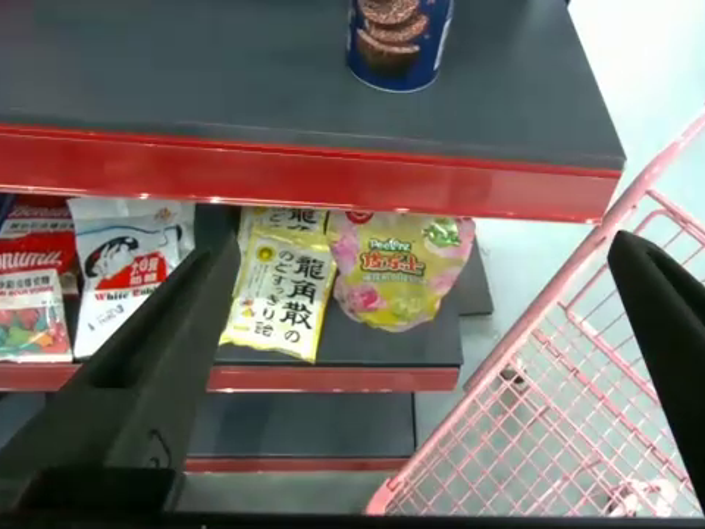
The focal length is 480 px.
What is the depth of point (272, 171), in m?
0.289
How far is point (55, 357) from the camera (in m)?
0.610
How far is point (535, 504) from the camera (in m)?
1.019
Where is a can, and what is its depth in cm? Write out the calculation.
Pixel: (397, 30)
Opposite edges: (347, 46), (444, 46)
Apparent span = 444 - 347 = 97 px
Real span ~ 6.1 cm
Distance = focal length * real span / apparent span = 480 * 6.1 / 97 = 30.2 cm
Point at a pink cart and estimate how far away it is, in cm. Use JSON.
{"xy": [551, 445], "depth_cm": 112.3}
